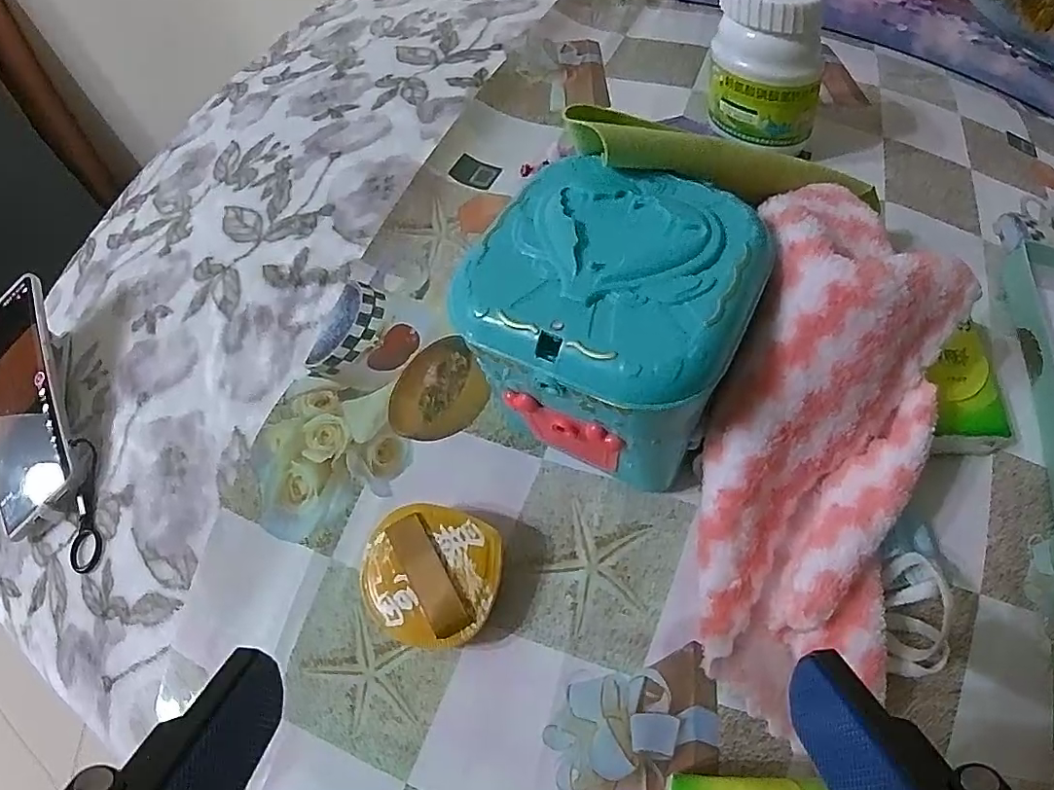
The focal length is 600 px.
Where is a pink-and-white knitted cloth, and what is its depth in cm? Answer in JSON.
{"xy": [825, 405], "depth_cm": 16.2}
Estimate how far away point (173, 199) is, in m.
0.357
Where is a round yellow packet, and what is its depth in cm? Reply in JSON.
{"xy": [430, 571], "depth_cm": 20.1}
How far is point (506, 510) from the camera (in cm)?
22.5
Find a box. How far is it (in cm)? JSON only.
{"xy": [609, 295], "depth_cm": 15.0}
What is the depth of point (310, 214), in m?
0.312
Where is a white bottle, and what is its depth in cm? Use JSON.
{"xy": [766, 53], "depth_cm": 21.1}
